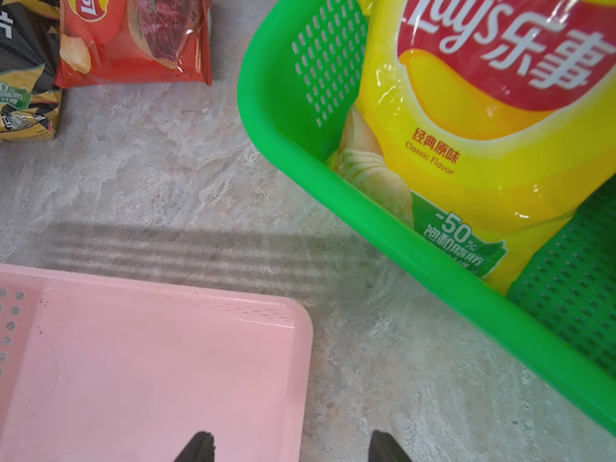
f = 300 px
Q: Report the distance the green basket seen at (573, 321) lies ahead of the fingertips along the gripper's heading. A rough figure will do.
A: Estimated 10 cm.
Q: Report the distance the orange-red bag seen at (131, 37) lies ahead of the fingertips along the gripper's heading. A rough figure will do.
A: Estimated 30 cm.
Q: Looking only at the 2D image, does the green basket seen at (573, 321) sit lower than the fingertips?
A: No.
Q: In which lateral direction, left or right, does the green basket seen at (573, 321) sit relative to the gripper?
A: Should be right.
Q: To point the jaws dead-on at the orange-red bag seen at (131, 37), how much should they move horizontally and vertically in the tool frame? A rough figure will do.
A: Move 16 cm to the left and 15 cm up.
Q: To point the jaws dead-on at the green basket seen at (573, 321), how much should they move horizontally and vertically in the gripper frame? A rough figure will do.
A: The alignment correction needed for the green basket seen at (573, 321) in the gripper's frame is 19 cm to the right and 3 cm down.
